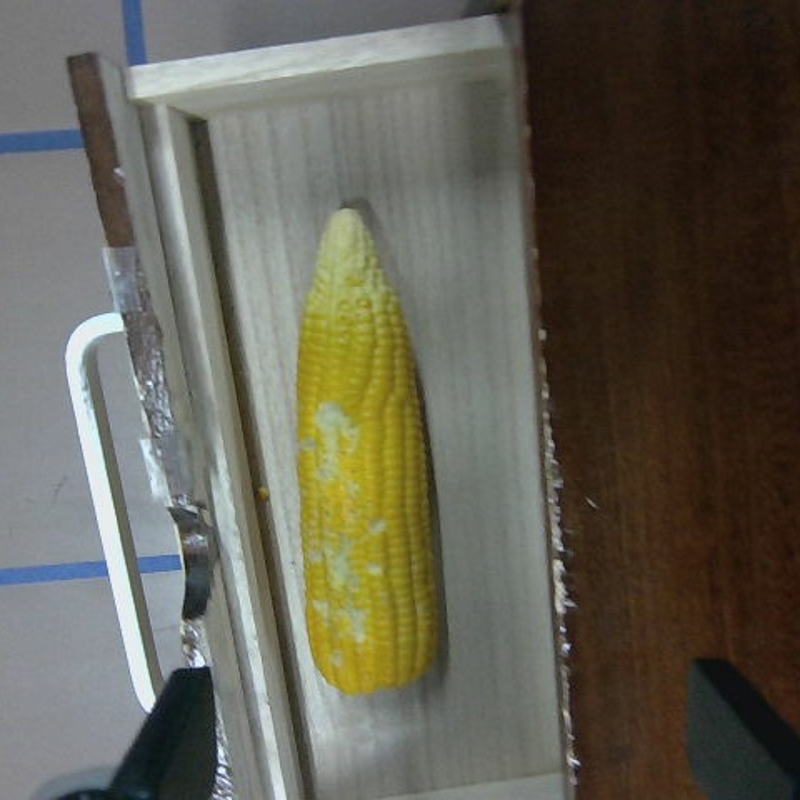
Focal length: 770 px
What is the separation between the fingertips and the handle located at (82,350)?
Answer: 7.5 inches
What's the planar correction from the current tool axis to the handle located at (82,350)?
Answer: left: 4.9 inches, then up: 2.4 inches
